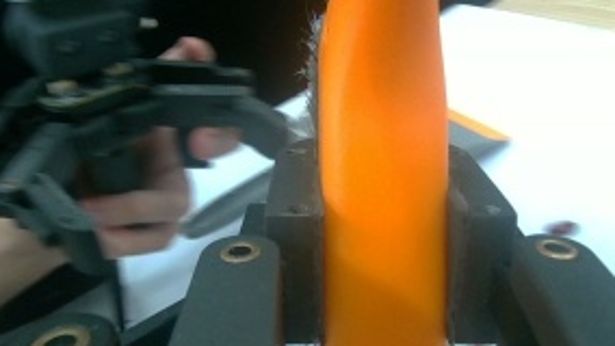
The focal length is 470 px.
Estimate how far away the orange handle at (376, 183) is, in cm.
8.0
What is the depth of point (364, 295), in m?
0.081
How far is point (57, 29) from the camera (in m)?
0.206
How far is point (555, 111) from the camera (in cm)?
37.7
